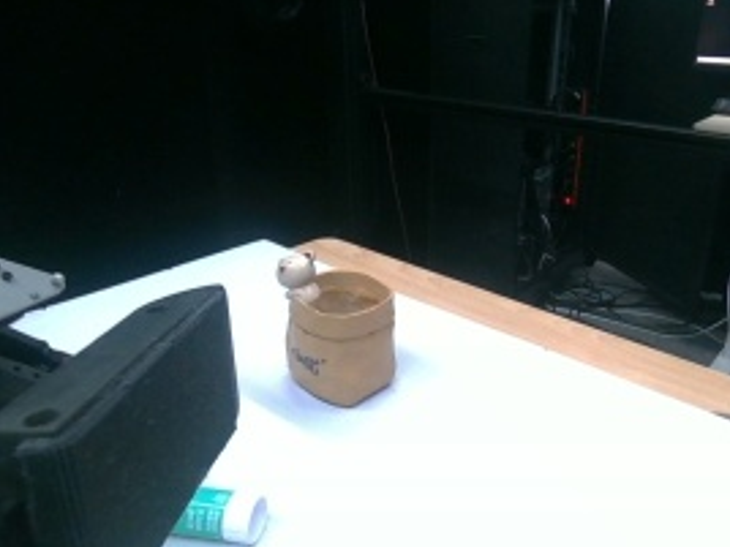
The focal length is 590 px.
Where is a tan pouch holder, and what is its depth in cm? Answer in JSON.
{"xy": [339, 338], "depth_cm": 40.7}
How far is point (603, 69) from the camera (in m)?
2.039
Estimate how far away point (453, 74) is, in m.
1.643
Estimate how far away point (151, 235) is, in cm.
132.4
